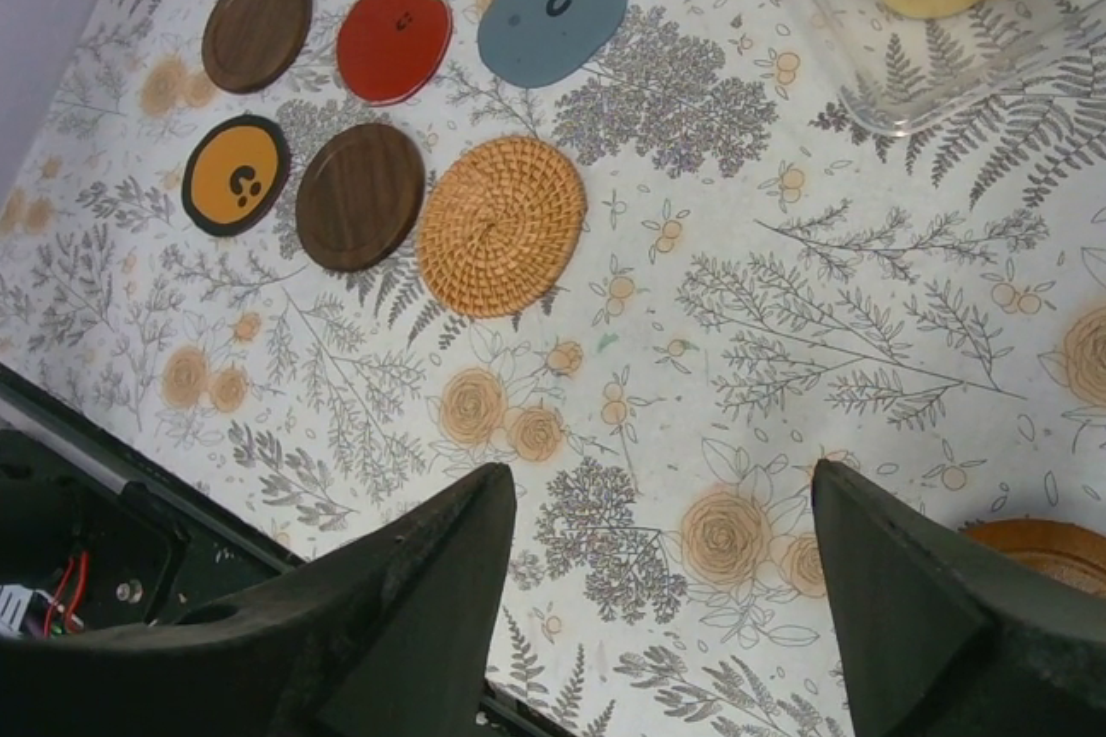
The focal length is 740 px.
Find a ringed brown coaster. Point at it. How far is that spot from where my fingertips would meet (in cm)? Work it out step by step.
Where the fingertips would meet: pixel (662, 479), depth ≈ 14.9 cm
Ringed brown coaster: pixel (506, 205), depth ≈ 38.4 cm
Ahead = object depth − fingertip depth = 38.4 − 14.9 = 23.5 cm
Right of the fingertips ≈ -8.2 cm
Down from the fingertips ≈ -11.4 cm
Distance = √(ahead² + right² + down²) = √(23.5² + (-8.2)² + (-11.4)²) = 27.4 cm
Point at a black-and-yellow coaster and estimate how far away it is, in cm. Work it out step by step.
Pixel: (239, 162)
Opposite edges: (207, 231), (263, 118)
Size in the image = √((263 − 207)² + (231 − 118)²) = 126 px
Physical size ≈ 8.1 cm
Depth = focal length × physical size / size in the image = 740 × 8.1 / 126 = 47.6 cm
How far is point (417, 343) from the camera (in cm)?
39.6
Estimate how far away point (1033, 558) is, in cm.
26.9
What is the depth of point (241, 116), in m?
0.476
